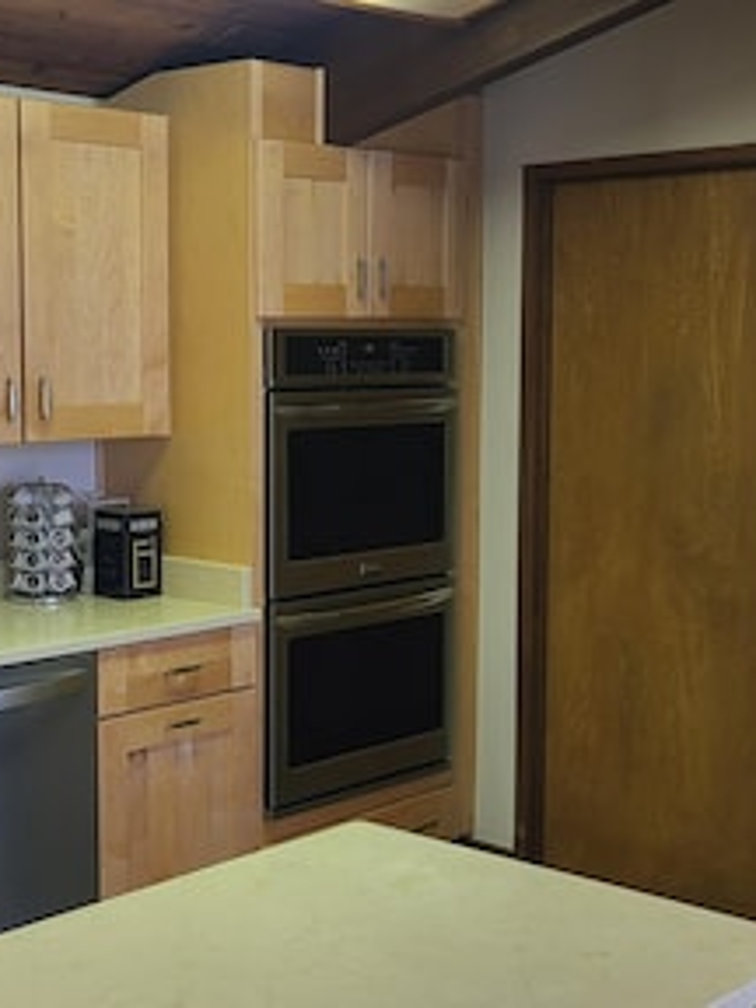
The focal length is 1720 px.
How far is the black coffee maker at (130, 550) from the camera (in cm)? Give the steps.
Opposite edges: (126, 502), (126, 598)
Physical size: about 22.7 cm
Size in pixels = 598 - 502 = 96 px
Depth = focal length * physical size / size in pixels = 1720 * 22.7 / 96 = 406.7 cm
